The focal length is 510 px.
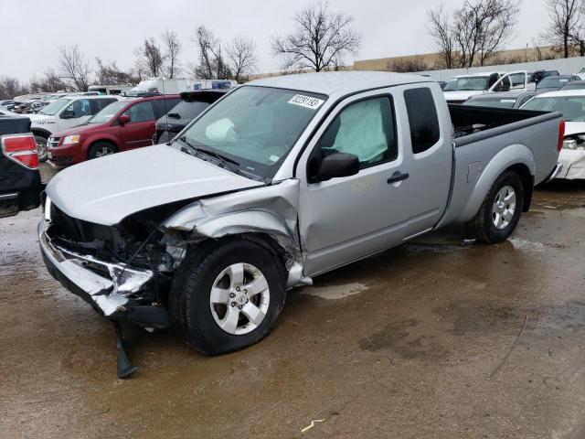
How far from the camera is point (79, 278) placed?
3.18 metres

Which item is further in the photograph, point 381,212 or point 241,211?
point 381,212

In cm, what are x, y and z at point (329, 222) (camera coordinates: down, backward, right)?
(2, -374, 27)

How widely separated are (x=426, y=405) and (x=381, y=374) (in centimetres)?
37

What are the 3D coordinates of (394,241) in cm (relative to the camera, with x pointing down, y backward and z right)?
(19, -443, 88)

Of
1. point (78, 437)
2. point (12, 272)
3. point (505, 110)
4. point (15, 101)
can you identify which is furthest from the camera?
point (15, 101)

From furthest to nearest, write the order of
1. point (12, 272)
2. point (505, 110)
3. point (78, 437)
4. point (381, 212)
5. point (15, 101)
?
point (15, 101) → point (505, 110) → point (12, 272) → point (381, 212) → point (78, 437)

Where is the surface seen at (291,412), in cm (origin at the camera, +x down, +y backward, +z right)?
(107, -283, -1)

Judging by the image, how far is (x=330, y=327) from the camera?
379 cm

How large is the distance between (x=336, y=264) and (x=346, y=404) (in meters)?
1.33

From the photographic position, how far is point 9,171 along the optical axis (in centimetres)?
445

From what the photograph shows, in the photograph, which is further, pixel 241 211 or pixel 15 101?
pixel 15 101

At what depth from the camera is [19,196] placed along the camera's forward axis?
449cm

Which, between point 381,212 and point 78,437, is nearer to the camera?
point 78,437

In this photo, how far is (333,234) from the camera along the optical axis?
382cm

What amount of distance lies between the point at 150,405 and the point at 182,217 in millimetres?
1096

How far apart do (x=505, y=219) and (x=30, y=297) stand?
15.6ft

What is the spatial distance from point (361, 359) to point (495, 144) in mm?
2843

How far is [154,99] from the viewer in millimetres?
11648

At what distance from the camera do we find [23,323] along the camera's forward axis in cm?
396

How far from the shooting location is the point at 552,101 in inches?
347

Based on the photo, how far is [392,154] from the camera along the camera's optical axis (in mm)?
4113

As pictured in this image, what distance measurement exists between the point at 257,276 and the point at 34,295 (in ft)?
7.54
